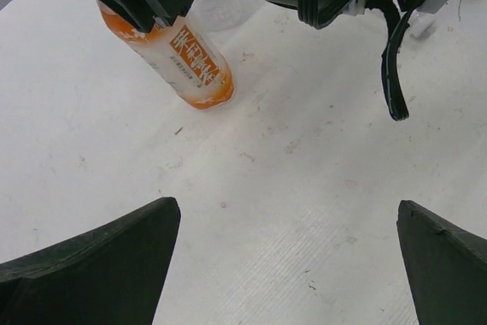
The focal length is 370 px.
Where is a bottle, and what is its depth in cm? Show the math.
Position in the image: (184, 57)
Edge pixels: (150, 64), (192, 20)
Size in the image = √((192 - 150)² + (64 - 20)²) = 61 px
Actual size ≈ 5.6 cm
Distance from the camera = focal length × actual size / size in the image = 370 × 5.6 / 61 = 34.0 cm
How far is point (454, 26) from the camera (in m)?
0.44
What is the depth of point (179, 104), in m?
0.46
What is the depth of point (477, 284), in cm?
8.2
